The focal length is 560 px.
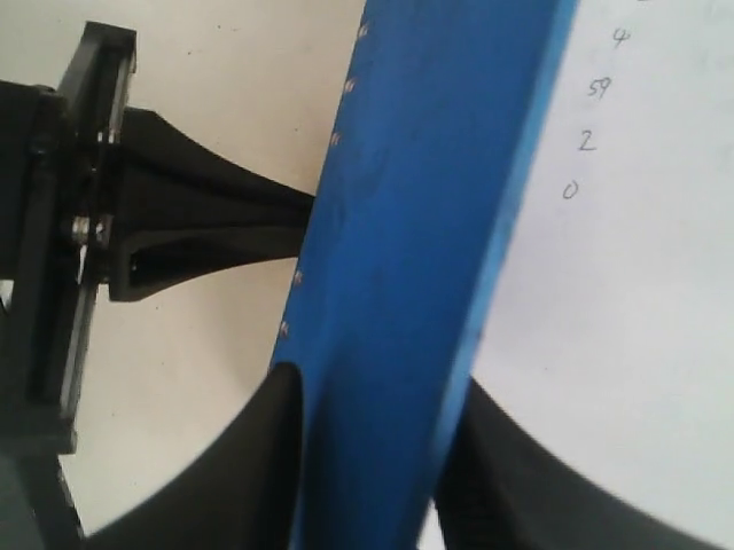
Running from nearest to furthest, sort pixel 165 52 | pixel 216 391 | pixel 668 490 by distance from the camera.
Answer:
pixel 668 490
pixel 216 391
pixel 165 52

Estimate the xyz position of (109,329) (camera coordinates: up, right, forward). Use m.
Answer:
(-0.044, -0.146, 0.325)

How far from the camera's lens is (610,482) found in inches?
5.73

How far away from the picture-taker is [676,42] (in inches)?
5.98

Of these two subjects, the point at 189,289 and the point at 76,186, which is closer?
the point at 76,186

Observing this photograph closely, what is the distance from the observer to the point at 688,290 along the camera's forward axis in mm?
141

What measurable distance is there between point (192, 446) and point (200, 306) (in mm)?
63

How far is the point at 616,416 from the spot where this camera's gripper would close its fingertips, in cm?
7.1

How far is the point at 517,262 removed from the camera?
17.0 centimetres

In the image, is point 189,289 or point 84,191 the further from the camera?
point 189,289

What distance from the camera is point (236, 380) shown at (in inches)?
9.61

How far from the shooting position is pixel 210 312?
265 mm

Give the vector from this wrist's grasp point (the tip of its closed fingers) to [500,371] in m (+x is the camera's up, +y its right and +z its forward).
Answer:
(-0.004, 0.041, 0.048)

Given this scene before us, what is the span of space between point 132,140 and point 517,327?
125 mm

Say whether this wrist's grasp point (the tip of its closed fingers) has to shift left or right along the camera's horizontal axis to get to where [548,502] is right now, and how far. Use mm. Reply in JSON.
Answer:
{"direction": "right", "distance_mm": 22}

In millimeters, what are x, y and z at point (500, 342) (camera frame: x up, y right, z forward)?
(-27, 40, 169)

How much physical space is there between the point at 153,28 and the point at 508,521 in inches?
14.31

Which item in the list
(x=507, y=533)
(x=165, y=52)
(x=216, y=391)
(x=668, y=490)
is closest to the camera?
(x=507, y=533)

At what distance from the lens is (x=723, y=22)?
5.73 inches

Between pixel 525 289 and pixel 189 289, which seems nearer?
pixel 525 289

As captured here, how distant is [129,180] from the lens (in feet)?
0.529

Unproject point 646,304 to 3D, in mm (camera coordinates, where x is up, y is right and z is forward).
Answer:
(-13, 72, 147)

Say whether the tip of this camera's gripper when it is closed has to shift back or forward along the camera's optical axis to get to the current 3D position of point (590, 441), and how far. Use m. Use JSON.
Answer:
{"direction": "forward", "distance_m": 0.030}

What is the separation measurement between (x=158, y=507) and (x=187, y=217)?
0.112 metres

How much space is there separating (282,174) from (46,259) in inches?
4.95

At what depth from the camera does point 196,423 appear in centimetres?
25.7

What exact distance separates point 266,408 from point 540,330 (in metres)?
0.095
